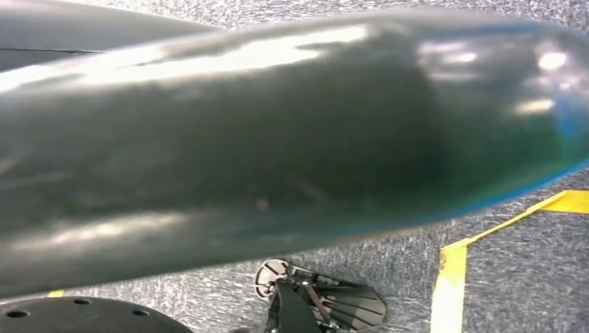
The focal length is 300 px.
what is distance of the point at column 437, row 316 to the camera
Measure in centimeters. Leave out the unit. 22.1
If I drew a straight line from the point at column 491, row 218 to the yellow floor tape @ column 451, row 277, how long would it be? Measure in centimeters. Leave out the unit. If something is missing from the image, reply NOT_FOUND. 5.3
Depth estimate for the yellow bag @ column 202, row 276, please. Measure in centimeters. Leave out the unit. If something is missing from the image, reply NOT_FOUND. NOT_FOUND
